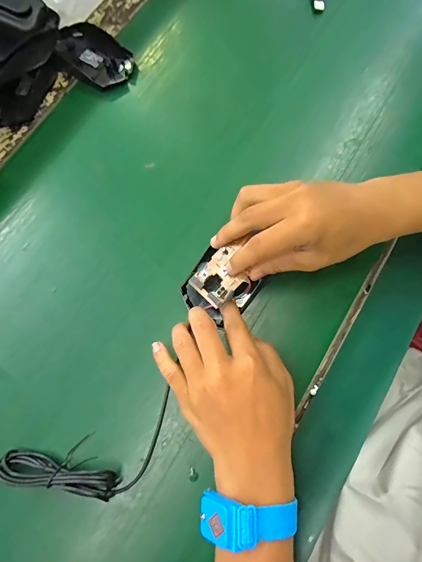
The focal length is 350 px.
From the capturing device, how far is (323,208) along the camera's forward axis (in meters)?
0.262

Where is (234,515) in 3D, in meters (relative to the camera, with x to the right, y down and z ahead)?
(0.015, 0.152, 0.229)

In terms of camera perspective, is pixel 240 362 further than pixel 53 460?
No

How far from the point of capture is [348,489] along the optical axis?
1.273 ft

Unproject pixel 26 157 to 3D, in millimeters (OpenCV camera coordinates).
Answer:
(-211, -141, 403)

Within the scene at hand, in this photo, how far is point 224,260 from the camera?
319 mm

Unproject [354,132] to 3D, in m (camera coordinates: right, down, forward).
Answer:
(0.157, -0.163, 0.387)

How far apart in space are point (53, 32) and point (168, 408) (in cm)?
44.6

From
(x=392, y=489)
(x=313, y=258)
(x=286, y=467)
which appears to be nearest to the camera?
(x=286, y=467)

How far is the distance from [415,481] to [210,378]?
0.272 meters

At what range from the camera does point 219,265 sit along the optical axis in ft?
1.044

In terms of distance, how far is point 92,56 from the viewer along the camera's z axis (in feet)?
1.410

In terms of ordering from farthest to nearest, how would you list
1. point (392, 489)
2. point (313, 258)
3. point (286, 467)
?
point (392, 489) → point (313, 258) → point (286, 467)

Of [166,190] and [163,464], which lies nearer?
[163,464]

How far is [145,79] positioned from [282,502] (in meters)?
0.454

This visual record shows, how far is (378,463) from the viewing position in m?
0.391

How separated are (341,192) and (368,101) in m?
0.196

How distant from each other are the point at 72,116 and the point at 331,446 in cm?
44.0

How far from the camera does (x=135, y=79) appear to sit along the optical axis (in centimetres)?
42.4

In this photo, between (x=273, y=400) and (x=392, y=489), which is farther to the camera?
(x=392, y=489)

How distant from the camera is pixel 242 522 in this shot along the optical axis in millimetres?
227

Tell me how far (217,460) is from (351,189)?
0.765ft

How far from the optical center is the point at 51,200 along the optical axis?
39.3 cm
